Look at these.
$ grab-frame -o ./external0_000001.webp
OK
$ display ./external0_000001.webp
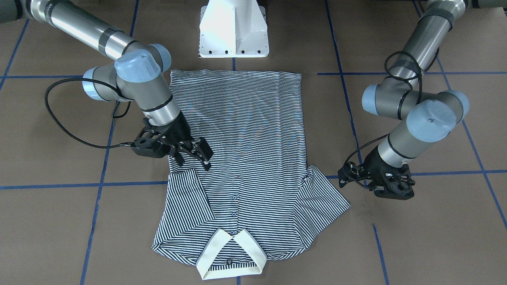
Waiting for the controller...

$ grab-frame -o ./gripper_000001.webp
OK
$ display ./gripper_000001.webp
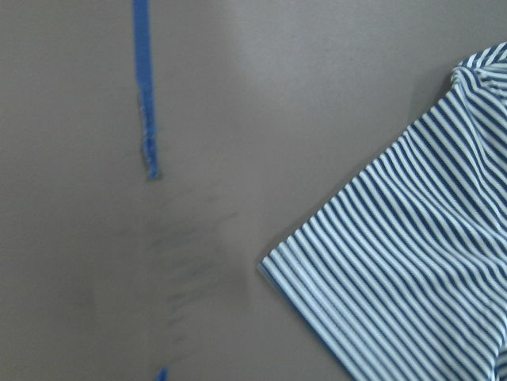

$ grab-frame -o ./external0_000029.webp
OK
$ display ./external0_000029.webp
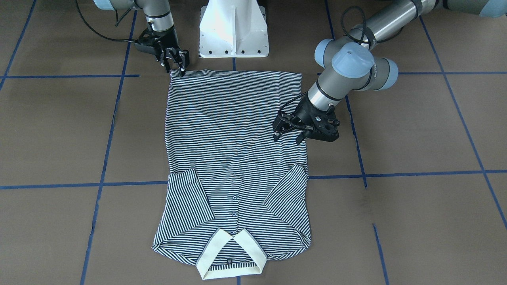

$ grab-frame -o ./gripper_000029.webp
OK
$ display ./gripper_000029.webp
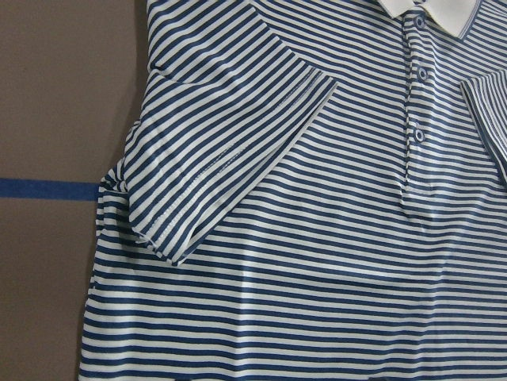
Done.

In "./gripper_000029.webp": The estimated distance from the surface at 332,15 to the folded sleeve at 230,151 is 0.142 m.
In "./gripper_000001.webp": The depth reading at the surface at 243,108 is 0.235 m.
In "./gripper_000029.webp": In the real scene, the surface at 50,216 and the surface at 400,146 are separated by 0.243 m, point to point.
